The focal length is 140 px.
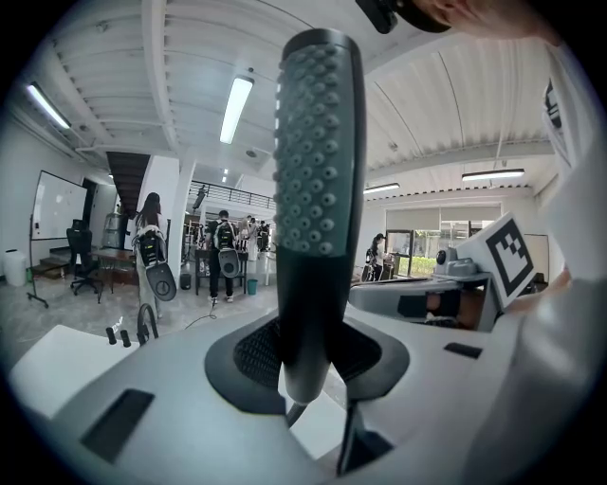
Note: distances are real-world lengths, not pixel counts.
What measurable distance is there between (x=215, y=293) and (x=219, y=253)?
68.8 cm

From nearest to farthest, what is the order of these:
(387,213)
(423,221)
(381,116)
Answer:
1. (381,116)
2. (423,221)
3. (387,213)

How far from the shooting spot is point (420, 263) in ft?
12.407

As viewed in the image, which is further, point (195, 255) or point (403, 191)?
point (403, 191)

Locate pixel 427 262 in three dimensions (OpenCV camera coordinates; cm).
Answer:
(385.5, 75.4, 361.5)

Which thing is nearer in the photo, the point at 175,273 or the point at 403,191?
the point at 175,273

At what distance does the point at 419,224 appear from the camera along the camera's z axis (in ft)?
12.256

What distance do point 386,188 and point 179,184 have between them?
420.3 cm

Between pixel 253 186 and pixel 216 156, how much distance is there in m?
5.423

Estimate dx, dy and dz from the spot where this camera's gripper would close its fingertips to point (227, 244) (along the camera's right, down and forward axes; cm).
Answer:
(-120.9, 4.1, 197.3)

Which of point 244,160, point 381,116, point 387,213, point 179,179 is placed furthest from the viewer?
point 387,213

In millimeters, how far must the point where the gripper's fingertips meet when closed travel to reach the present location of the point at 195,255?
2748

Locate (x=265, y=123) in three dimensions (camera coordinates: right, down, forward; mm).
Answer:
(-572, -1711, 1737)

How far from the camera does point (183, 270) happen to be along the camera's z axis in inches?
97.61

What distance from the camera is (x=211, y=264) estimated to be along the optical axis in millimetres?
2028

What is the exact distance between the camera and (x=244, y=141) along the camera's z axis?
2160 mm

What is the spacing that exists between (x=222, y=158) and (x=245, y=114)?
1365 millimetres

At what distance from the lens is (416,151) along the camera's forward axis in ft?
5.851

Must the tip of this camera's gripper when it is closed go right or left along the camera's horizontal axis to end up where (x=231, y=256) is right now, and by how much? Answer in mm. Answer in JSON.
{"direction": "left", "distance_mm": 1155}

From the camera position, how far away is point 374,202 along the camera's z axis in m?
4.751

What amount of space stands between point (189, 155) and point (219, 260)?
220.2 cm

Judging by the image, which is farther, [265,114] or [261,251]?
[261,251]

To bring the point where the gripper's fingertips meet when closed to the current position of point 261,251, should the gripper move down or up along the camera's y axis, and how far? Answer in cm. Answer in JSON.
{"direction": "down", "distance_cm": 40.3}

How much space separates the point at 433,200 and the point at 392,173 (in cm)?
206.9

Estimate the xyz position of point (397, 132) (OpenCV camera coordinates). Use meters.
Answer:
(1.338, -1.523, 1.528)

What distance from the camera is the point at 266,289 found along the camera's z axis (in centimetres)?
309.3

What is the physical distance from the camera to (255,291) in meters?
2.734
